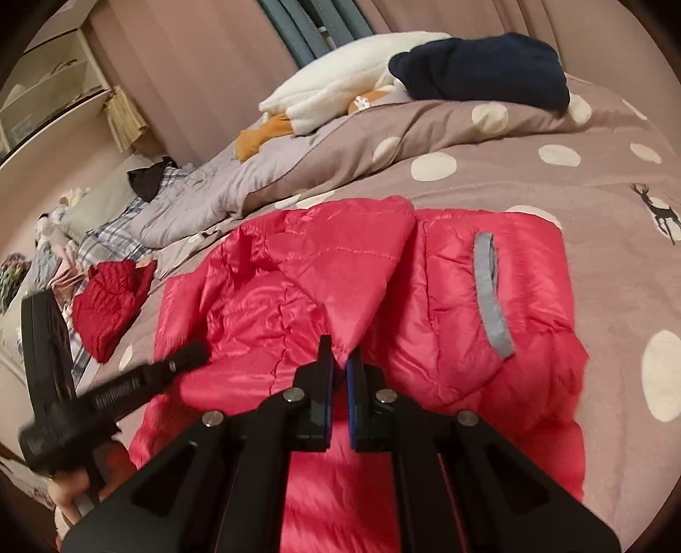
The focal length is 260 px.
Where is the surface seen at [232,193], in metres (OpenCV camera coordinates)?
(-0.234, -0.182, 0.508)

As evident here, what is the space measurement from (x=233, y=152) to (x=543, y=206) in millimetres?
1082

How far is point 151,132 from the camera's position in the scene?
114.7cm

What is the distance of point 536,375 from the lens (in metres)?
0.10

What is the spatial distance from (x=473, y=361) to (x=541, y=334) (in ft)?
0.14

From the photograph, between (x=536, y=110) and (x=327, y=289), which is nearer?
(x=327, y=289)

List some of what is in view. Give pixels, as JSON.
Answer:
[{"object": "folded dark red garment", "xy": [111, 302]}, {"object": "grey pocket strip", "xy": [489, 293]}]

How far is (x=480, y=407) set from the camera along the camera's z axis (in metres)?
0.10

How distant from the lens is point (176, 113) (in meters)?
1.06

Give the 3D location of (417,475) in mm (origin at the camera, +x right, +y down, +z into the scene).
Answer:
(18, 45, 46)

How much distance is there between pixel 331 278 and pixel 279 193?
1.174 feet

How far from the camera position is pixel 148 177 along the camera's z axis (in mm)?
1004

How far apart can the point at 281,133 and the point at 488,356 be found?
63.5 cm

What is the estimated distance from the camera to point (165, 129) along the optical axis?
44.57 inches

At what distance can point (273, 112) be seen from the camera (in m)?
0.55

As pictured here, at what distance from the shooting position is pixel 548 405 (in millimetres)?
85

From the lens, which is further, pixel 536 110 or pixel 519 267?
pixel 536 110

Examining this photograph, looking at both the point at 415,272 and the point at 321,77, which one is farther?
the point at 321,77
